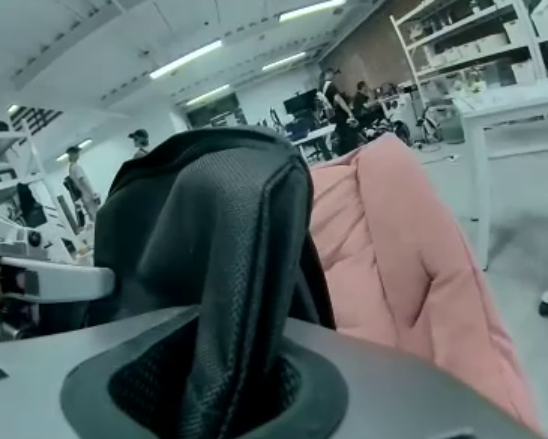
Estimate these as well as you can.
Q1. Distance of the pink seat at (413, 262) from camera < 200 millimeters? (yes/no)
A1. No

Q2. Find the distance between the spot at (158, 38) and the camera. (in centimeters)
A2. Roughly 236.2 centimeters

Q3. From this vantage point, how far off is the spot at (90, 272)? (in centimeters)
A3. Roughly 13.3 centimeters

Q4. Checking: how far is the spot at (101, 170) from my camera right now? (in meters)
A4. Roughly 3.886 meters

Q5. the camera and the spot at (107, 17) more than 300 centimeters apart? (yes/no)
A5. No

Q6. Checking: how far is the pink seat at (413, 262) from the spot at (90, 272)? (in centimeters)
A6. Roughly 50.8 centimeters

